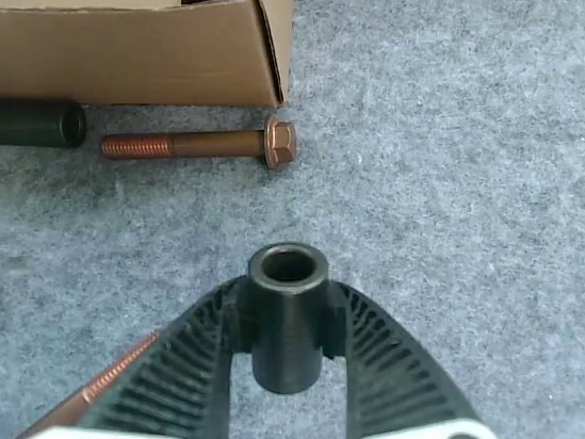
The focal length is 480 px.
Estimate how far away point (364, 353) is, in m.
0.098
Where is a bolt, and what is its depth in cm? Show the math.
Location: (199, 144)
Edge pixels: (101, 142), (295, 142)
Span in the image = 295 - 101 = 194 px
Real span ≈ 7.3 cm
Distance = focal length · real span / span in the image = 480 · 7.3 / 194 = 18.1 cm
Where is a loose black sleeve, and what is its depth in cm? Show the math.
Location: (38, 124)
Edge pixels: (40, 146), (42, 99)
Span in the image = √((42 - 40)² + (146 - 99)²) = 47 px
Real span ≈ 1.7 cm
Distance = focal length · real span / span in the image = 480 · 1.7 / 47 = 17.4 cm
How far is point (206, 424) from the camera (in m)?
0.080
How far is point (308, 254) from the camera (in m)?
0.118
